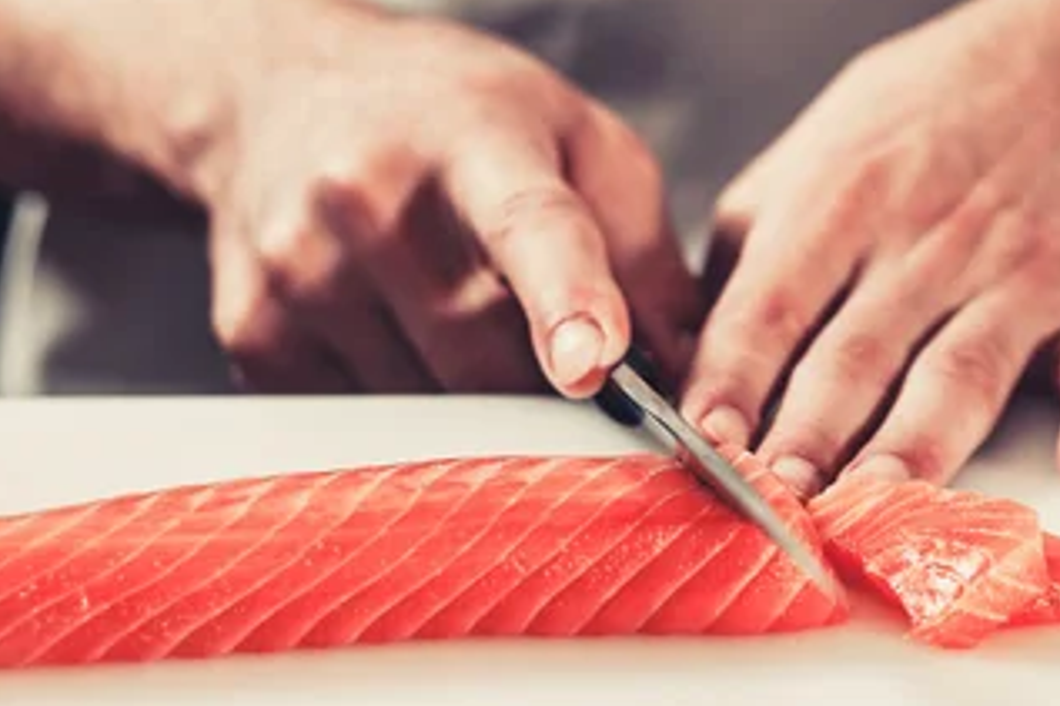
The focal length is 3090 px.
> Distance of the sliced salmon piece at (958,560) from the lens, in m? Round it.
Depth: 0.75 metres.
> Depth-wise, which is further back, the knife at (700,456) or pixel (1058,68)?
Pixel (1058,68) is further away.
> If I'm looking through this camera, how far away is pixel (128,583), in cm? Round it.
Looks like 74 centimetres.
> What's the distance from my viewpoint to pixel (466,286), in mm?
The camera is 873 millimetres from pixel (466,286).
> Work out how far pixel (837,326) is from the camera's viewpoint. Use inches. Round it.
The camera is 33 inches from pixel (837,326).
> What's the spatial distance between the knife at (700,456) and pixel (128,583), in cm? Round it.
Around 14 centimetres, point to point.
